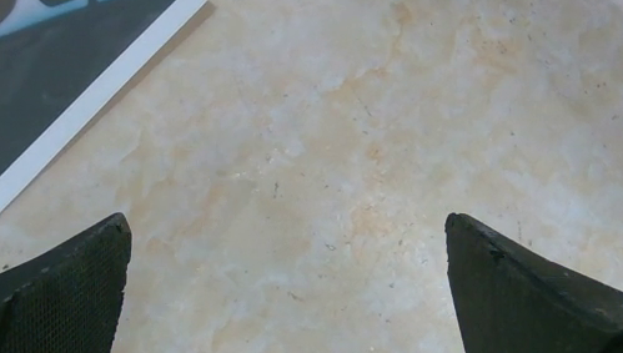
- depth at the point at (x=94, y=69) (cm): 35.0
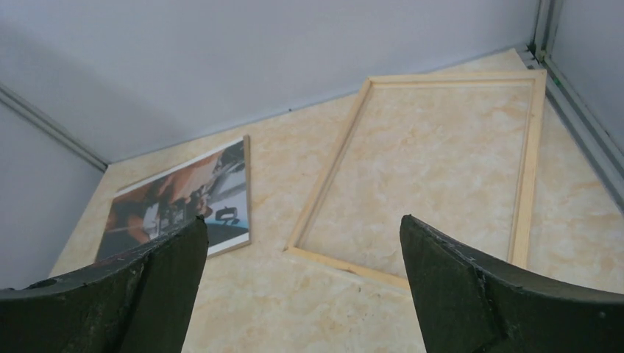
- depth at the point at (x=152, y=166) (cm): 86.8
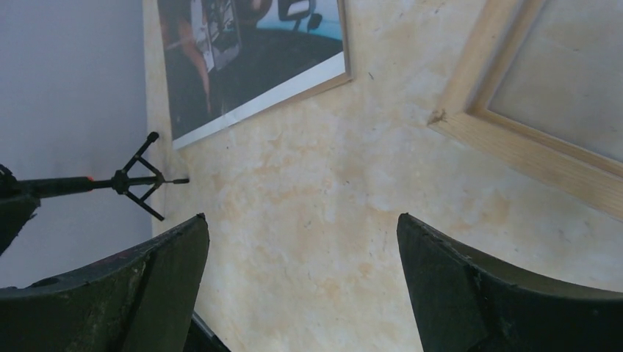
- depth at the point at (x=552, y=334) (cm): 5.6
